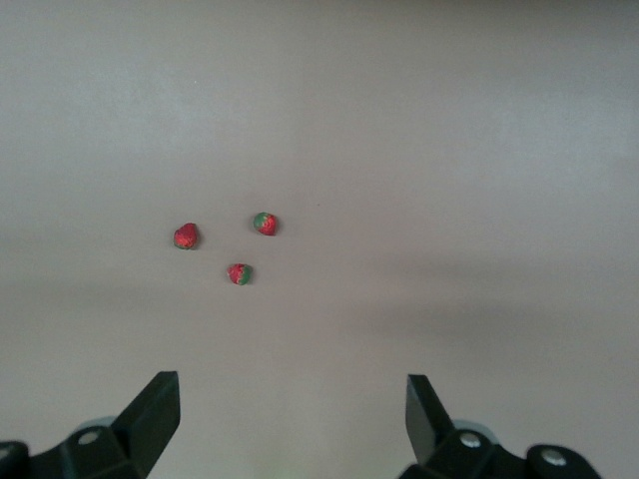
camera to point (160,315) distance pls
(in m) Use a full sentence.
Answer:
The camera sees point (160,315) at a depth of 0.609 m.
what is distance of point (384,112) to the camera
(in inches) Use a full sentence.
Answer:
Point (384,112) lies at roughly 21.7 in from the camera.
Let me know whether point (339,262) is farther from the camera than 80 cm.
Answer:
No.
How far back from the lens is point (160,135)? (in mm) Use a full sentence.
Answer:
The camera sees point (160,135) at a depth of 557 mm.
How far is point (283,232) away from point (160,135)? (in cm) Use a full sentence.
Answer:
The distance of point (283,232) from point (160,135) is about 22.6 cm.
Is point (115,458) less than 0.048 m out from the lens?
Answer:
No.
